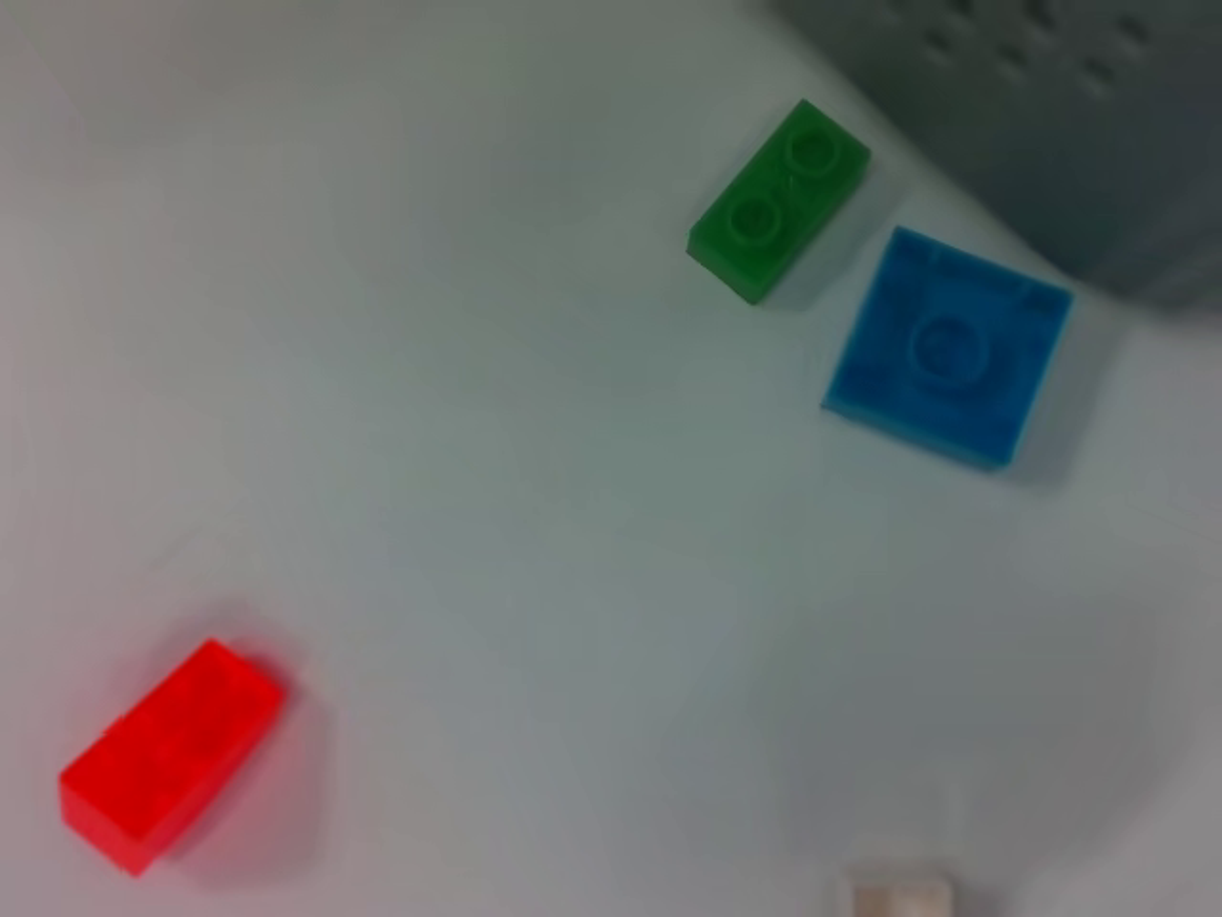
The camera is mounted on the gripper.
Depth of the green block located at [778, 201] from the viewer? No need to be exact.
20 cm.
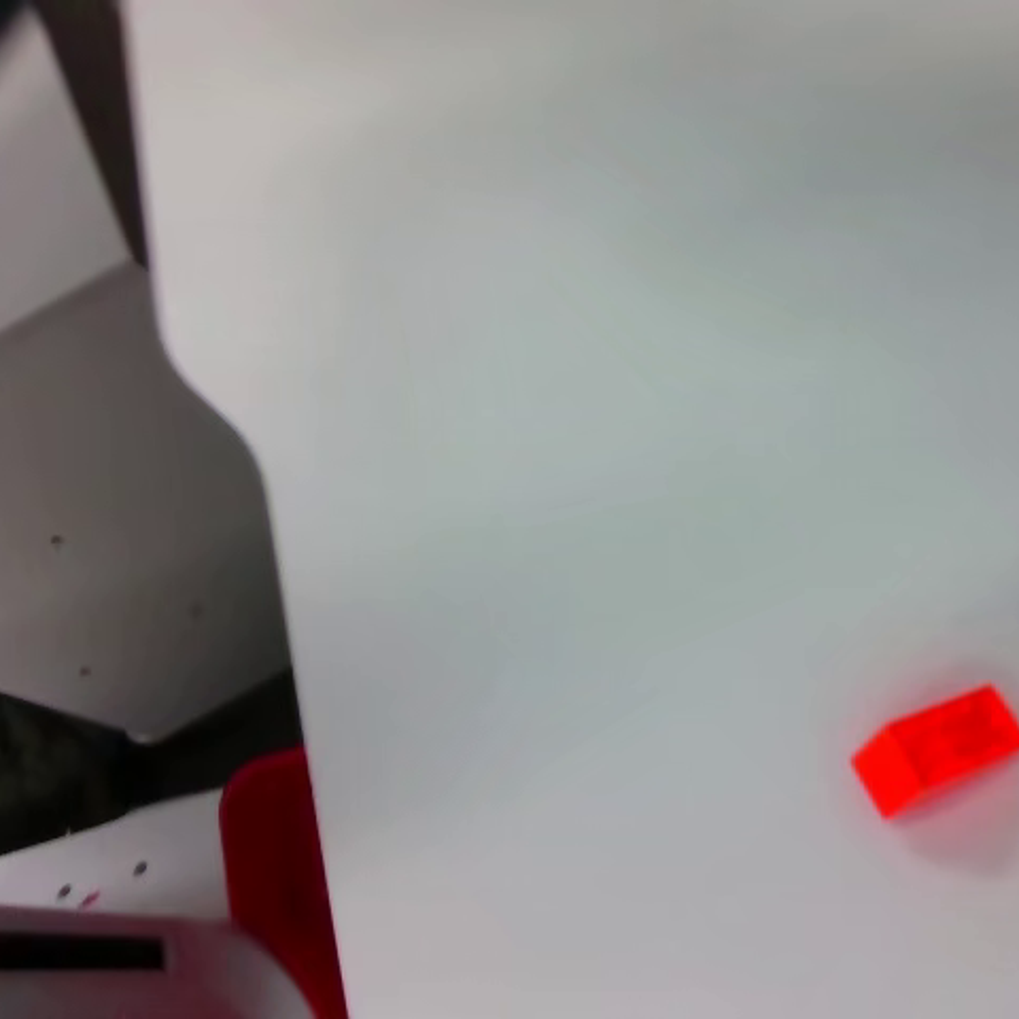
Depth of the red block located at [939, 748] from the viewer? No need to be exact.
27 cm.
